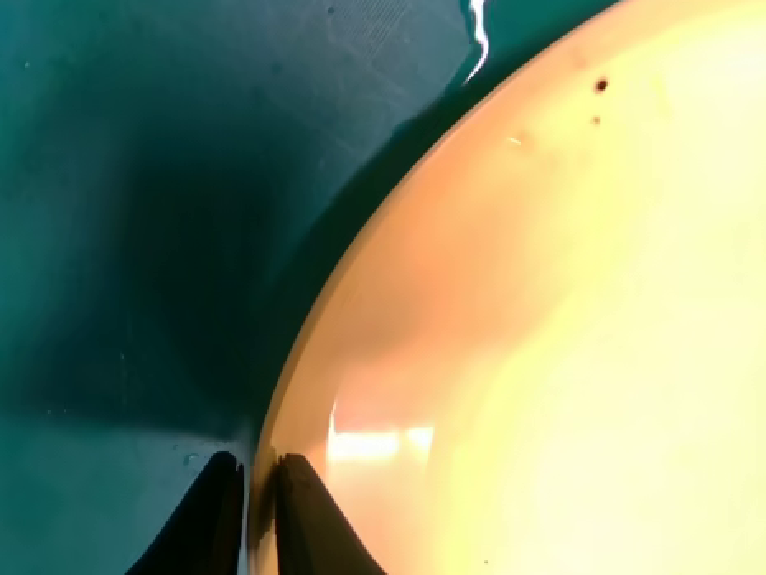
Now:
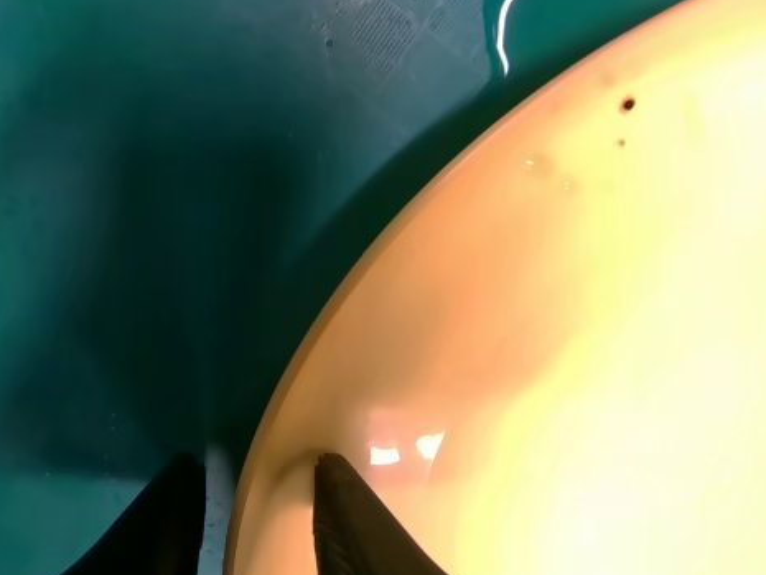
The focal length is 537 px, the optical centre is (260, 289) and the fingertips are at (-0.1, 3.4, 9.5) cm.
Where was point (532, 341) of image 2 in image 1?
[527, 301]
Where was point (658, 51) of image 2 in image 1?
[626, 36]
